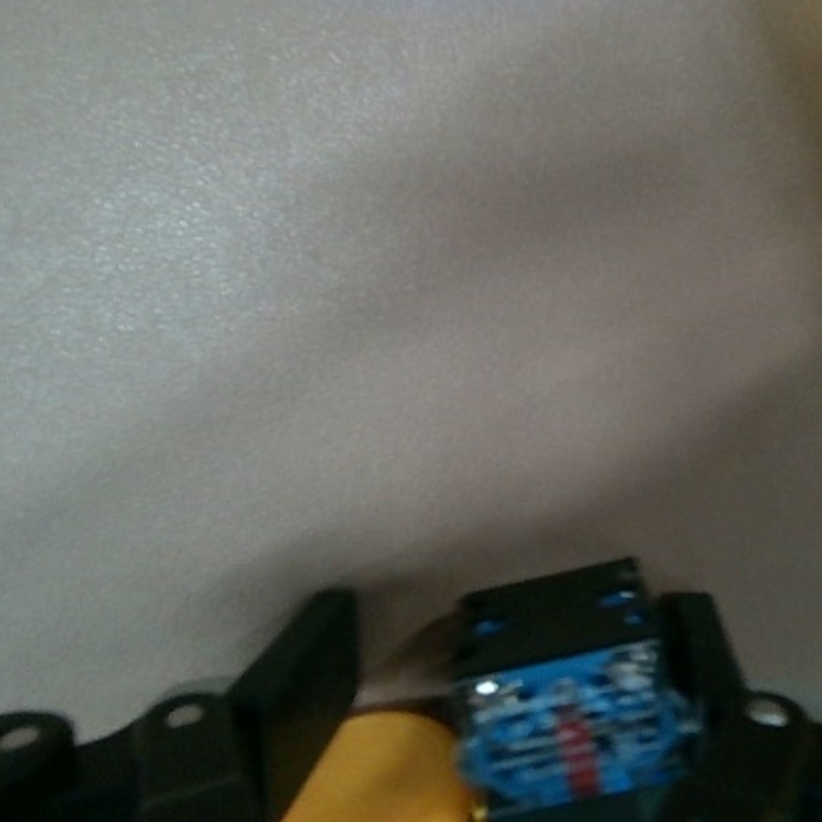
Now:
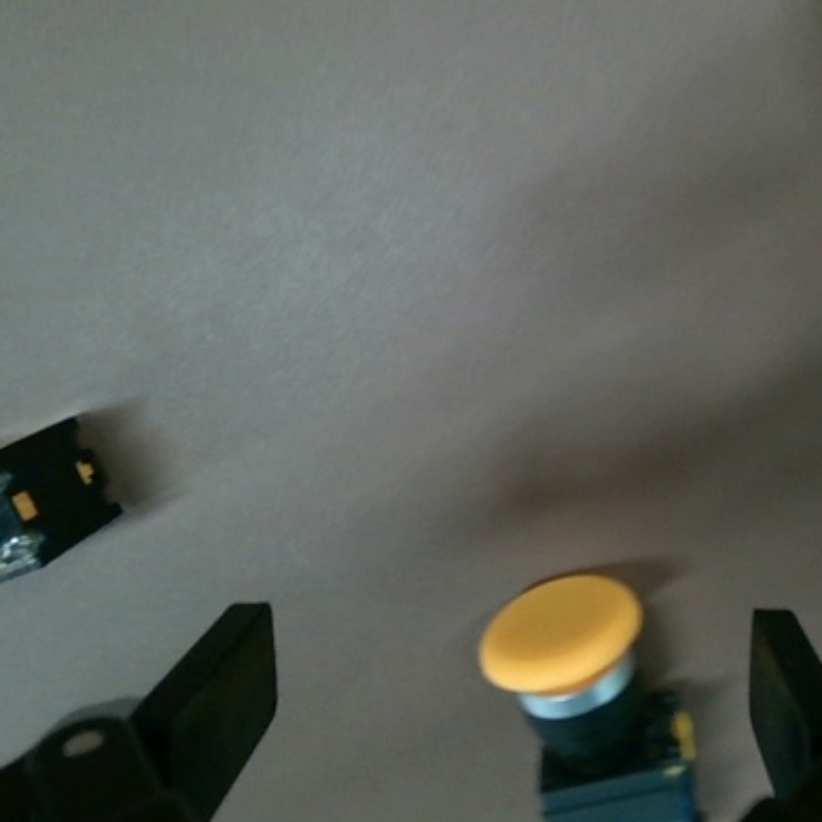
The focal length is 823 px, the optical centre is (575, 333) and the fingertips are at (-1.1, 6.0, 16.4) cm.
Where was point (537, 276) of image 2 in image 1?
[318, 300]
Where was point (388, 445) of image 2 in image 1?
[95, 526]
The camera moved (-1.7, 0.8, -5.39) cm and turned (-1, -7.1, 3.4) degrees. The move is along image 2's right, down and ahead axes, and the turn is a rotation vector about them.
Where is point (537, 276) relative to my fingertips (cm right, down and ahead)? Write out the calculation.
Same point in image 1: (318, 300)
Lens distortion: small
With the camera's turn undone = (318, 300) rotated by (1, 7.1, -3.4) degrees = (424, 299)
Parallax in x = 424 - 537 = -113 px
Pixels from centre = 424 - 575 = -151 px
Depth = (focal length · move right - pixels from centre · move ahead) / parallax = (823 · (-1.7) - (-151) · (-5.39)) / (-113) = (-1399.1 - 813.89) / (-113) = -2212.99 / (-113) = 19.6 cm
Right of the camera = (x - centre x) · depth / focal length = (537 - 575) · 19.6 / 823 = -0.9 cm
Down from the camera = (y - centre y) · depth / focal length = (276 - 333) · 19.6 / 823 = -1.4 cm
From the fingertips = (right, down, depth) - fingertips = (-0.9, -1.4, 19.6) - (-1.1, 6.0, 16.4) = (0.2, -7.4, 3.2) cm
Between the fingers? no
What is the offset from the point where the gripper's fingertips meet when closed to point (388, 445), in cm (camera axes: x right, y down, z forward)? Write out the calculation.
Same point in image 1: (95, 526)
Lens distortion: small
With the camera's turn undone = (95, 526) rotated by (1, 7.1, -3.4) degrees = (235, 523)
Parallax in x = 235 - 388 = -153 px
Pixels from centre = 235 - 575 = -340 px
Depth = (focal length · move right - pixels from centre · move ahead) / parallax = (823 · (-1.7) - (-340) · (-5.39)) / (-153) = (-1399.1 - 1832.6) / (-153) = -3231.7 / (-153) = 21.1 cm
Right of the camera = (x - centre x) · depth / focal length = (388 - 575) · 21.1 / 823 = -4.8 cm
Down from the camera = (y - centre y) · depth / focal length = (445 - 333) · 21.1 / 823 = 2.9 cm
From the fingertips = (right, down, depth) - fingertips = (-4.8, 2.9, 21.1) - (-1.1, 6.0, 16.4) = (-3.7, -3.1, 4.7) cm
Between the fingers? no
